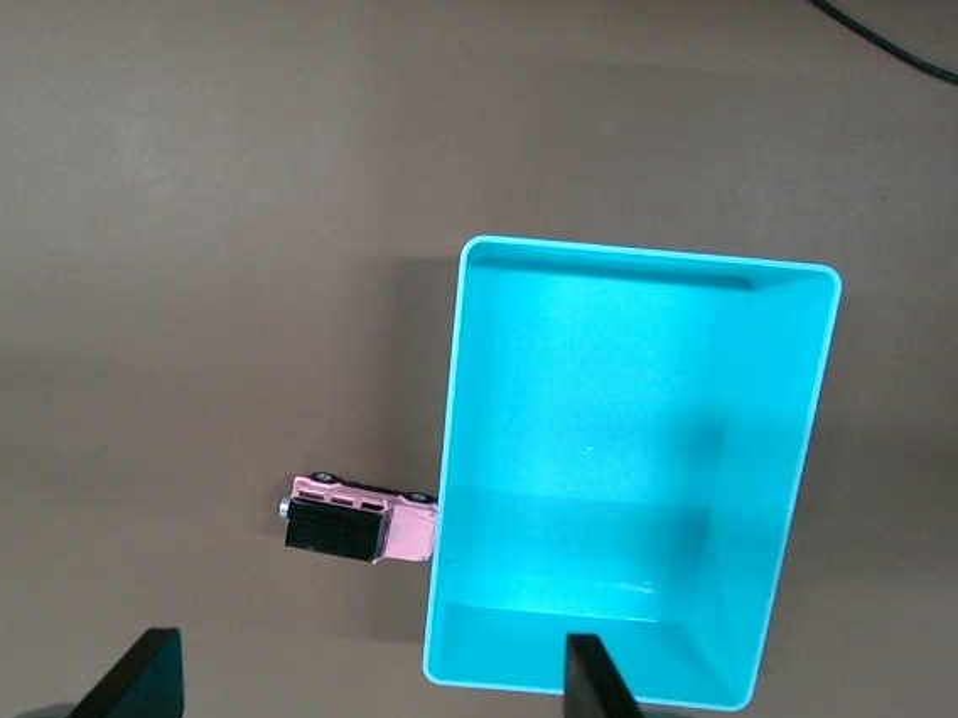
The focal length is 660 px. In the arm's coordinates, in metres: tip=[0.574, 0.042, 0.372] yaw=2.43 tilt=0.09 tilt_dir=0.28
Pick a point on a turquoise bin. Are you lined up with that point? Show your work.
Turquoise bin: at (633, 388)
Spot straight below the gripper: (427, 392)
Offset right in the picture ≈ 0.165 m
Offset up in the picture ≈ 0.003 m
Picture right, in the arm's axes = (cos(yaw), sin(yaw)) = (cos(2.43), sin(2.43)) = (-0.757, 0.653)
Picture up, in the arm's axes = (-sin(yaw), cos(yaw)) = (-0.653, -0.757)
Move = offset right × picture right + offset up × picture up = 0.165 × (-0.757, 0.653) + 0.003 × (-0.653, -0.757) = (-0.127, 0.105) m
Target = tip + move = (0.574, 0.042) + (-0.127, 0.105) = (0.447, 0.147) m
Length of the move = √((-0.127)² + 0.105²) = 0.165 m
Lined up (within 0.02 m)? 0.165 ≥ 0.02, so no
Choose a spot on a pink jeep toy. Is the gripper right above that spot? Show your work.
Pink jeep toy: at (341, 518)
Spot straight below the gripper: (427, 392)
Offset right in the picture ≈ -0.067 m
Offset up in the picture ≈ -0.092 m
Picture right, in the arm's axes = (cos(yaw), sin(yaw)) = (cos(2.43), sin(2.43)) = (-0.757, 0.653)
Picture up, in the arm's axes = (-sin(yaw), cos(yaw)) = (-0.653, -0.757)
Move = offset right × picture right + offset up × picture up = -0.067 × (-0.757, 0.653) + (-0.092) × (-0.653, -0.757) = (0.111, 0.026) m
Target = tip + move = (0.574, 0.042) + (0.111, 0.026) = (0.685, 0.068) m
Length of the move = √(0.111² + 0.026²) = 0.114 m
Lined up (within 0.02 m)? 0.114 ≥ 0.02, so no
